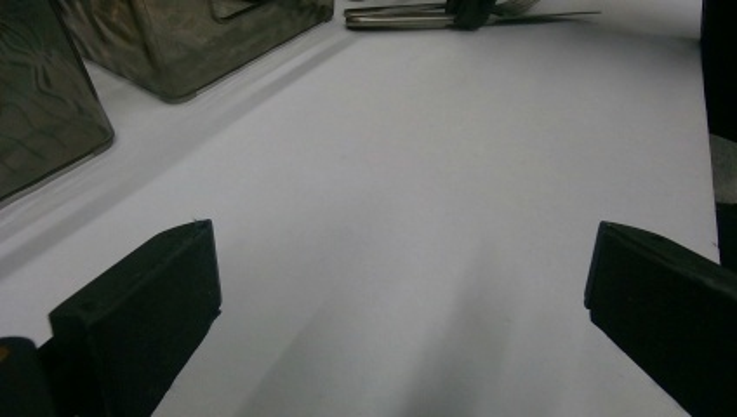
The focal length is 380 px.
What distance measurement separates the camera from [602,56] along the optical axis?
29.6cm

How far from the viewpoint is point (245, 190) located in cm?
16.7

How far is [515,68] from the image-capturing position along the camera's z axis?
0.266 metres

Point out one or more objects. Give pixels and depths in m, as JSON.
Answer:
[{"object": "bins", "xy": [172, 44], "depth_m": 0.177}]

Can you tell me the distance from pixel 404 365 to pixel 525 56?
24.9cm

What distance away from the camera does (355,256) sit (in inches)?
5.95

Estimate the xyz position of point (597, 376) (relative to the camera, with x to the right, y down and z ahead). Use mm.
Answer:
(80, 59, 131)

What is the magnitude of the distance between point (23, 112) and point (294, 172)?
0.333 feet

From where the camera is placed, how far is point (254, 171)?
17.4 cm

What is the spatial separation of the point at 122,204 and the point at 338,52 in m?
0.162

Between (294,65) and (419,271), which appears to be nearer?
(419,271)

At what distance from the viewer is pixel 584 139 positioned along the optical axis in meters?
0.221

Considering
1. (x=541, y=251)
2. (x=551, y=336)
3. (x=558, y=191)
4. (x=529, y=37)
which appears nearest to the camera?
(x=551, y=336)

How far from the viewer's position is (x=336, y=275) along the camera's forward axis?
0.145 metres

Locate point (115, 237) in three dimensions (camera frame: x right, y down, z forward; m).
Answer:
(-0.097, 0.011, 0.144)

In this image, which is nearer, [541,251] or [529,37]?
[541,251]

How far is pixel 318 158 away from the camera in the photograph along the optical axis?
0.184m

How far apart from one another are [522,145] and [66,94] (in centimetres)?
21.4
